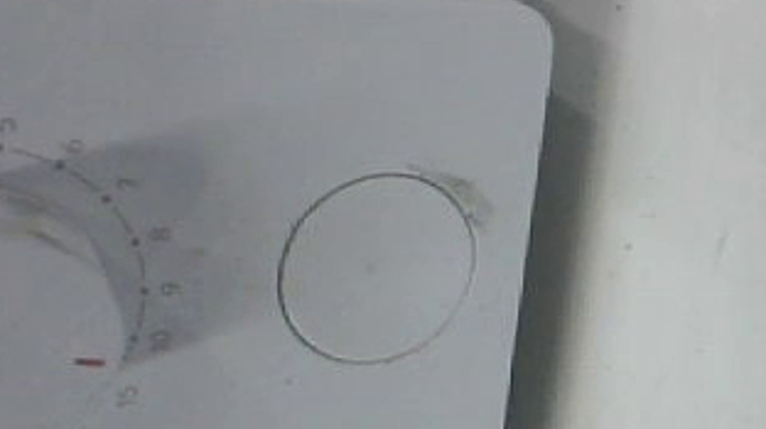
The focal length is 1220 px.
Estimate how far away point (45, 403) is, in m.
0.17
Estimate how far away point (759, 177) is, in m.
0.18
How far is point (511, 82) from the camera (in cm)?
20.6
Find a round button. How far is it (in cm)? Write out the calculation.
Pixel: (374, 268)
Opposite edges: (305, 341), (448, 199)
Size in pixels = sqrt((448 - 305)^2 + (341 - 199)^2) = 202 px
Real size ≈ 3.4 cm
Distance from the camera = focal length * real size / size in pixels = 1220 * 3.4 / 202 = 20.5 cm
